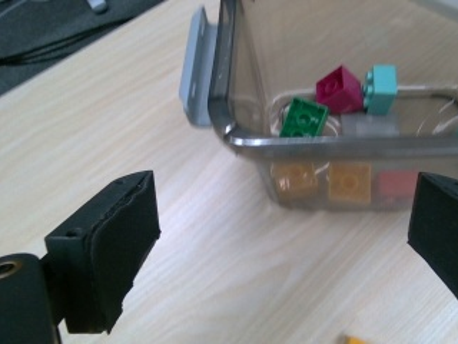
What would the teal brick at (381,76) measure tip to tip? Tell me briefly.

Roughly 4.3 centimeters.

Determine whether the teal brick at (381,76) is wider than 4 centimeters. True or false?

False

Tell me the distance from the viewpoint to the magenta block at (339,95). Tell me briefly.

Roughly 27.8 centimeters from the viewpoint.

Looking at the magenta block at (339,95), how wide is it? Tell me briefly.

Somewhere near 4.1 centimeters.

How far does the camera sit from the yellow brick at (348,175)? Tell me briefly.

17.8 centimeters, roughly.

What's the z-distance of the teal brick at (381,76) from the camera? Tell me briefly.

Approximately 27.2 centimeters.

